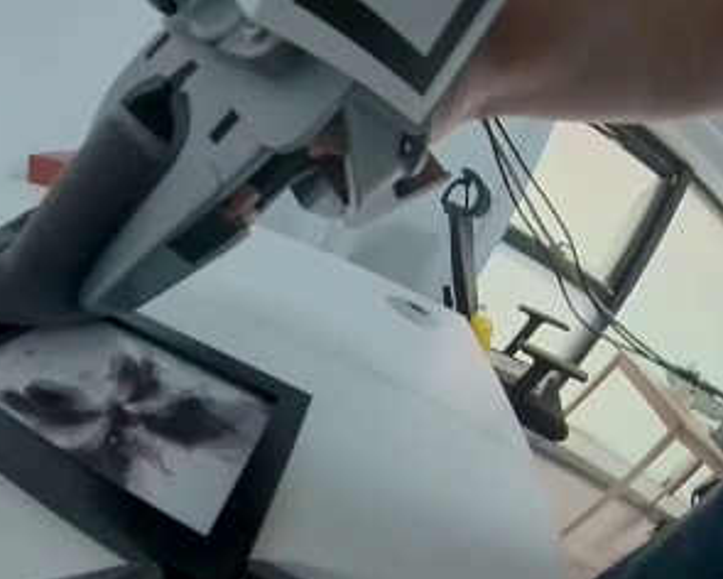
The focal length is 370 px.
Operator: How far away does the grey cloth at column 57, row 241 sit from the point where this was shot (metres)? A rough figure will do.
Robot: 0.11 metres.
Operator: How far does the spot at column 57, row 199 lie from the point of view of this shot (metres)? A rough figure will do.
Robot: 0.11 metres.
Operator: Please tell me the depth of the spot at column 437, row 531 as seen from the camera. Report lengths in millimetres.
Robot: 159 millimetres.
